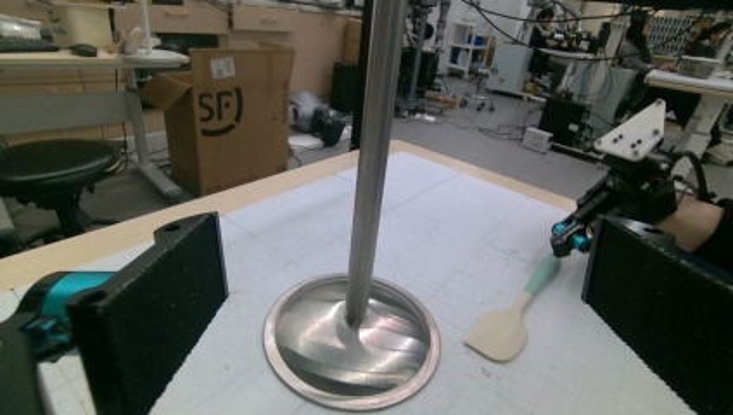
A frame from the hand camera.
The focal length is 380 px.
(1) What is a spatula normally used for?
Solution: Mixing, scraping or spreading food
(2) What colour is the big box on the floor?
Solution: Brown
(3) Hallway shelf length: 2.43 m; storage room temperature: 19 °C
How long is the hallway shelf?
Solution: 2.43 m
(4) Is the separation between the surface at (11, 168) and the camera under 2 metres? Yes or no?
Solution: Yes
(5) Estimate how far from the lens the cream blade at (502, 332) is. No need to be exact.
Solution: I'd estimate 0.3 metres.
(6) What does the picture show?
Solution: A gripper's view of a white-topped table holding a metal pole on a round base and a spatula, in a cluttered lab or workshop.
